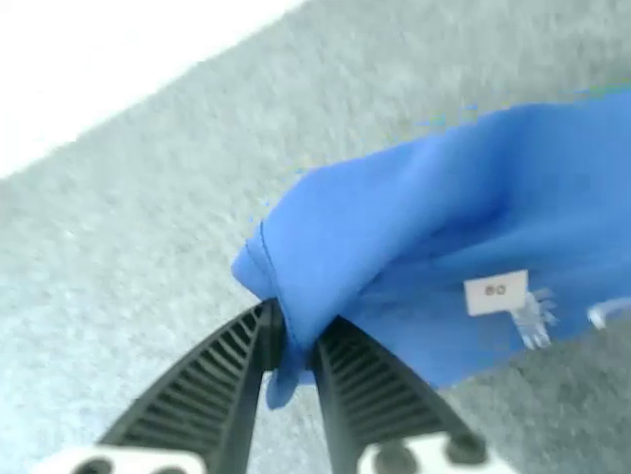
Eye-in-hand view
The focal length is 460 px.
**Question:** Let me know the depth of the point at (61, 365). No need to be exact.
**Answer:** Somewhere near 40 cm.

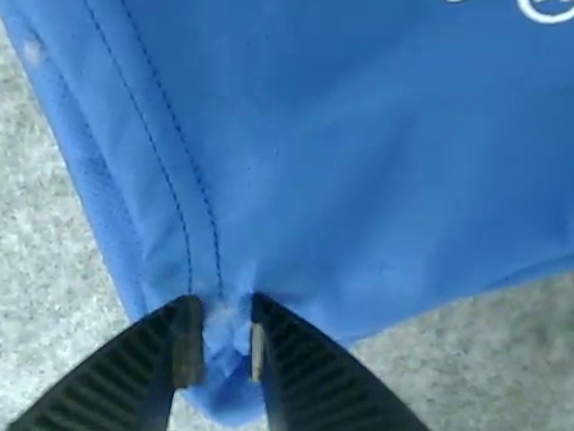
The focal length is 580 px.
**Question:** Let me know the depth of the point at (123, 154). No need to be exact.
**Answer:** Somewhere near 11 cm.

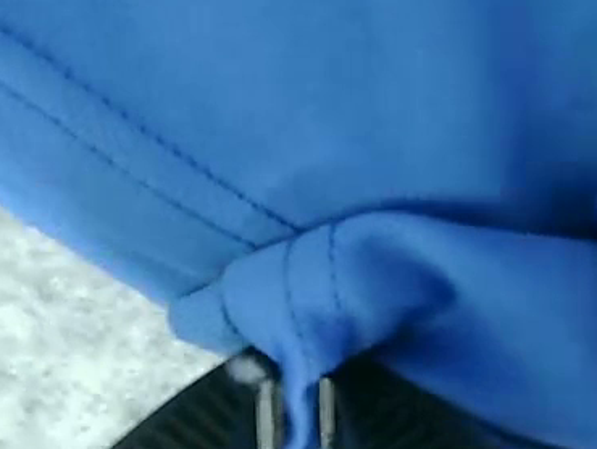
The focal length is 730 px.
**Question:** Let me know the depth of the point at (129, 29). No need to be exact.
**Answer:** Somewhere near 12 cm.

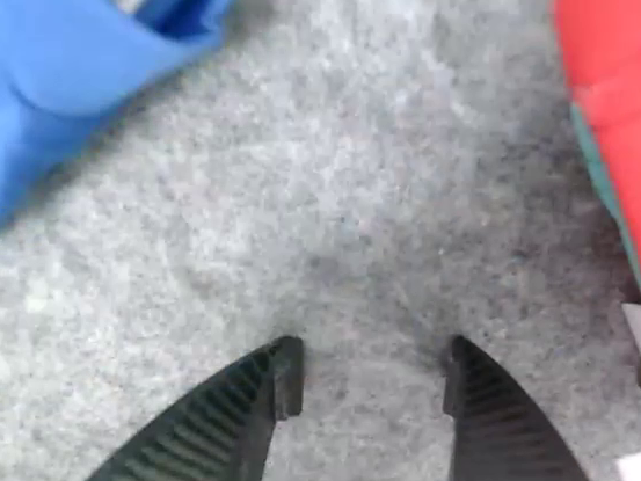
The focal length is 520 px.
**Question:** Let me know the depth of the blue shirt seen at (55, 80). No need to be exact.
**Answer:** Somewhere near 10 cm.

